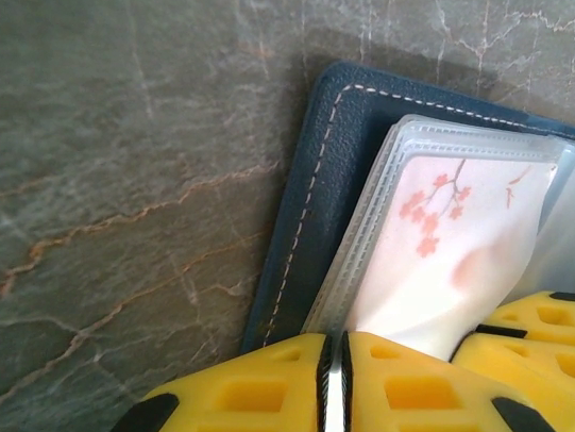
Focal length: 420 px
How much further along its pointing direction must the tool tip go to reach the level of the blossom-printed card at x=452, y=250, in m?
0.013 metres.
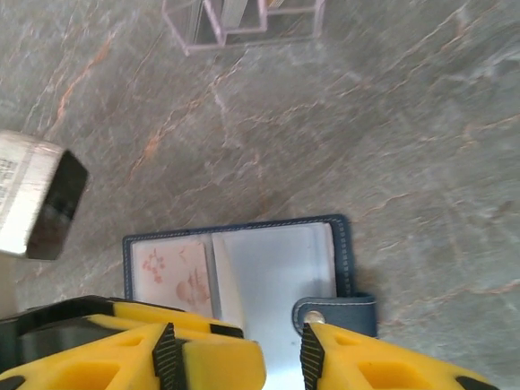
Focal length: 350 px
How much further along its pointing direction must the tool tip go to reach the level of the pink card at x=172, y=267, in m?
0.124 metres.
